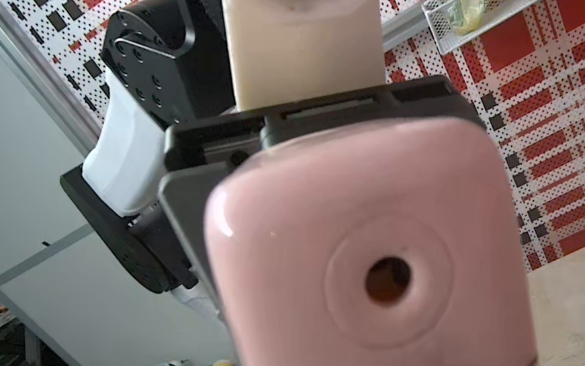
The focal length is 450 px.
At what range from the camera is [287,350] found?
0.073 m

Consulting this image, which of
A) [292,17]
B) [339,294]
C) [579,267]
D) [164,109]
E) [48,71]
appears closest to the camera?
[339,294]

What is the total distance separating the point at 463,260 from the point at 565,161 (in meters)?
0.728

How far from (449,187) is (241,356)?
0.144 feet

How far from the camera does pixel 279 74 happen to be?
0.130 meters

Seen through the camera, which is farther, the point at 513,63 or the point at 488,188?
the point at 513,63

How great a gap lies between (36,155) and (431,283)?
2.951ft

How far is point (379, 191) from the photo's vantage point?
7.1cm

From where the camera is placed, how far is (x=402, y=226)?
2.78 inches

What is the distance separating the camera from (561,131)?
65.4 centimetres

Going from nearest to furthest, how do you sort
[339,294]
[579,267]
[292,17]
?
[339,294]
[292,17]
[579,267]

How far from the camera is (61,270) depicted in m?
0.951

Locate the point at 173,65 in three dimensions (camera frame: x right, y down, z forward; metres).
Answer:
(-0.054, -0.052, 0.252)

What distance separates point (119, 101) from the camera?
347 mm

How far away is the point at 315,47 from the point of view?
0.408 feet

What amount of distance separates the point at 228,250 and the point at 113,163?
13.09 inches

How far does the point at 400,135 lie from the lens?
0.246 feet

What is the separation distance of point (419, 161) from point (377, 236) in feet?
0.044

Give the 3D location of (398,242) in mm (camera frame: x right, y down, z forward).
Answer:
(17, 9, 71)

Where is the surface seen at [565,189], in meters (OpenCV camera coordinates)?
(0.459, 0.005, 0.681)

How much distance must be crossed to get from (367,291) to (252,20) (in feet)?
0.236

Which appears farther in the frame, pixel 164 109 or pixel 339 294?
pixel 164 109

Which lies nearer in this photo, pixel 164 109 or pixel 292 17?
pixel 292 17
